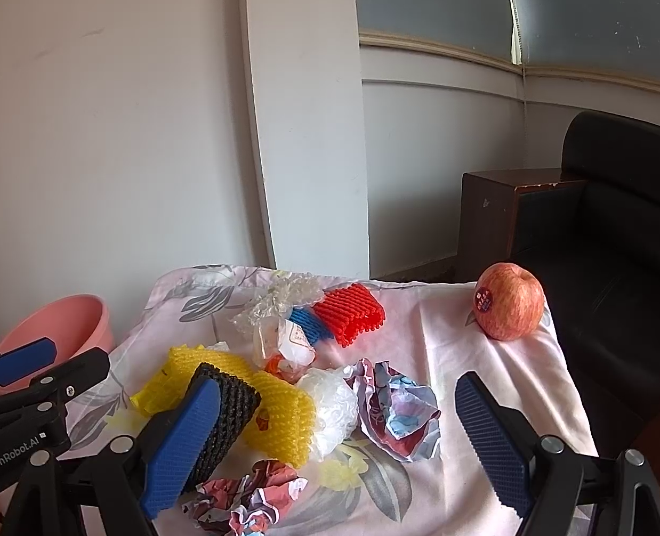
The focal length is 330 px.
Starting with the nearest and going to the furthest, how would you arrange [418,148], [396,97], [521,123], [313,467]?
[313,467], [396,97], [418,148], [521,123]

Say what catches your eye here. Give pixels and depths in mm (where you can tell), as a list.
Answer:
- black armchair [650, 276]
- brown cabinet [501, 213]: 734 mm
- apple [508, 301]: 288 mm

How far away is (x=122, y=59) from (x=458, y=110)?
1172mm

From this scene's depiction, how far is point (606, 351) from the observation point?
480 mm

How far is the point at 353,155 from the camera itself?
2.638ft

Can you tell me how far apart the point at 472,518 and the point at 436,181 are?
1.24m

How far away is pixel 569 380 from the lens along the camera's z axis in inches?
9.25

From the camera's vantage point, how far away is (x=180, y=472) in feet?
0.24

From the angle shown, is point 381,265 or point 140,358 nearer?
point 140,358

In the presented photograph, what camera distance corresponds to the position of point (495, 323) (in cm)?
29.9

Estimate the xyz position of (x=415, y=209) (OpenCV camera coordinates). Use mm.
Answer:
(333, -231, 1248)

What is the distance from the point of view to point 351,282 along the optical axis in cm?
42.2

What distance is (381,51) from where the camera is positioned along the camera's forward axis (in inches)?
35.63

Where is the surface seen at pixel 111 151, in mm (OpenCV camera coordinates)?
(-542, -298, 648)

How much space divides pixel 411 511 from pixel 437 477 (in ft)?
0.11

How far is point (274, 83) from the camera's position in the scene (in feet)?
2.15

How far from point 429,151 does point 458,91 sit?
0.958ft

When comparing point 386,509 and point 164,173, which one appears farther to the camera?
point 164,173
